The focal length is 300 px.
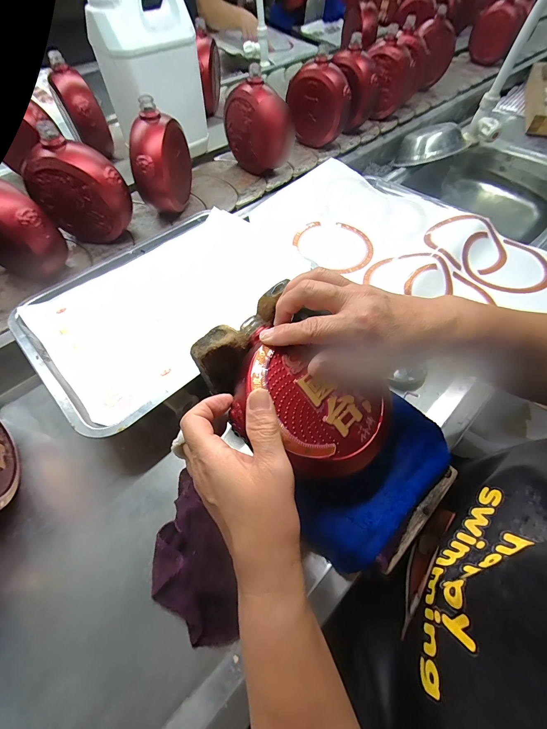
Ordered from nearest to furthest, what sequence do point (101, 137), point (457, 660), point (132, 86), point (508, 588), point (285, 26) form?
point (508, 588)
point (457, 660)
point (132, 86)
point (101, 137)
point (285, 26)

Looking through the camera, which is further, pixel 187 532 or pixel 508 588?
pixel 187 532

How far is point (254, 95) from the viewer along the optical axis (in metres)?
0.535

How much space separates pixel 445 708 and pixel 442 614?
45 millimetres

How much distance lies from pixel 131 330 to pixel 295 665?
0.365 meters

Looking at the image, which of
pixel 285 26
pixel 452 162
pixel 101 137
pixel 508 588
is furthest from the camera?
pixel 285 26

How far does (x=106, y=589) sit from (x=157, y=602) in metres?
0.053

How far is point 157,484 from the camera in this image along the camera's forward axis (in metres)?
0.328

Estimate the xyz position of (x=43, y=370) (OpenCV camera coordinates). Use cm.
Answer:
(-25.2, 0.7, 32.9)

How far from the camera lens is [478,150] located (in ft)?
2.435

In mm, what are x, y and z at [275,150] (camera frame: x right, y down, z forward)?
(5, -424, 598)

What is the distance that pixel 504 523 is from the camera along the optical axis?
0.225 metres

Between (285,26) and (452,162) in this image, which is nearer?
(452,162)

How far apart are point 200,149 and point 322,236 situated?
35.1cm

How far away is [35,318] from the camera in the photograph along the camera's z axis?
382 millimetres

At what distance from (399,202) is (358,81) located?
327 millimetres

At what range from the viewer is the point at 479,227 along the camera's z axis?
1.763ft

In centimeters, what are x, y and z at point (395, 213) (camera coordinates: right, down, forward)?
(25.4, -31.4, 62.6)

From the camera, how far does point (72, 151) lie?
1.364 feet

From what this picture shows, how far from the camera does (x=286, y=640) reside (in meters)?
0.170

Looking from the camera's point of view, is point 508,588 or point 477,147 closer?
point 508,588

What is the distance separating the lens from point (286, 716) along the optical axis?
16.4cm

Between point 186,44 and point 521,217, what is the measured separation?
77.6cm
